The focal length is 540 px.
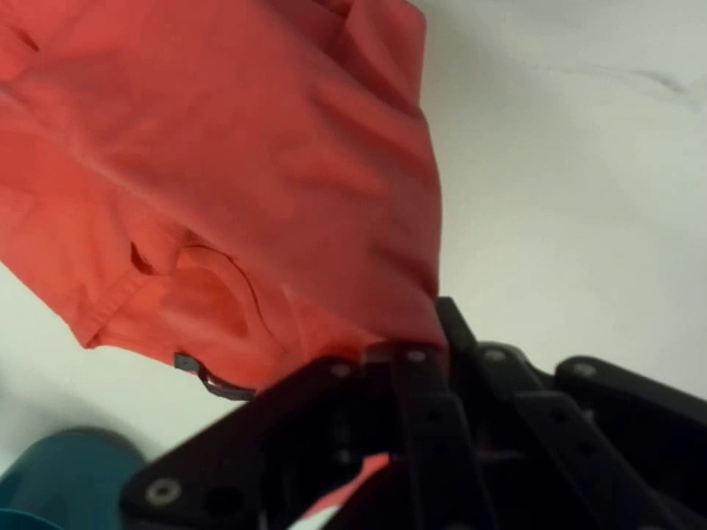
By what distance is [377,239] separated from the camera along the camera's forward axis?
0.146 meters

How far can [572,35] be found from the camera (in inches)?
10.35

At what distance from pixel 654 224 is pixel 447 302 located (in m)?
0.186

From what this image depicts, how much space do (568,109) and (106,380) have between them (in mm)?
328

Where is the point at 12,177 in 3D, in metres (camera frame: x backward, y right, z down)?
(-0.298, -0.195, -0.050)

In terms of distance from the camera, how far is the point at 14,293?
0.342 meters

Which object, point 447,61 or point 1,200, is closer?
point 447,61

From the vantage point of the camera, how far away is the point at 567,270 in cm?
30.4

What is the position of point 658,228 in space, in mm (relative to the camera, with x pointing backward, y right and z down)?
(-291, 158, -19)

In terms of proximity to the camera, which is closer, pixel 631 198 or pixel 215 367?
pixel 631 198

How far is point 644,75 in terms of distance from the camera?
26.6 cm

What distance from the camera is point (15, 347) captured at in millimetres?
358

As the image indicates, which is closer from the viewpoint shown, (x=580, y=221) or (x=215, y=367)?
(x=580, y=221)

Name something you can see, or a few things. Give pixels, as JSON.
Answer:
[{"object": "dark slit", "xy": [140, 259]}]

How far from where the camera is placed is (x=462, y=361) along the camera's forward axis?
0.444 ft

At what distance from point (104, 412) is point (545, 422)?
0.352 metres

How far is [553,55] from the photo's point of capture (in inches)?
10.49

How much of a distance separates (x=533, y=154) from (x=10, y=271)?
31.5 centimetres
